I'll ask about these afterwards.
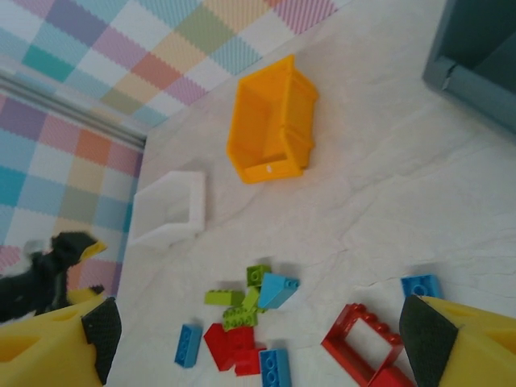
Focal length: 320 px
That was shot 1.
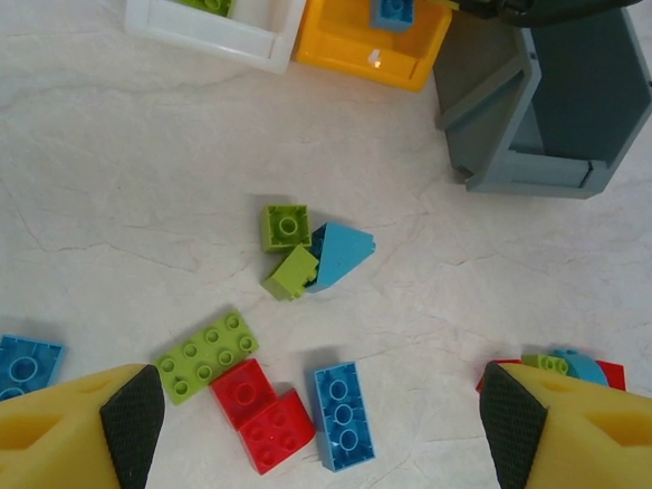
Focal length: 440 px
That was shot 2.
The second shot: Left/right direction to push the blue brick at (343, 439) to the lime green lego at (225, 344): left.
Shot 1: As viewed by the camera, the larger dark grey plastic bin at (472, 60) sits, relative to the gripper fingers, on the right.
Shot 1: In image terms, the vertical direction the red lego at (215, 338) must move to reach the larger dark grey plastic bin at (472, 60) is up.
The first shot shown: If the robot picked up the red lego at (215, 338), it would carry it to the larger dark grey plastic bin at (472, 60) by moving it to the right in the frame.
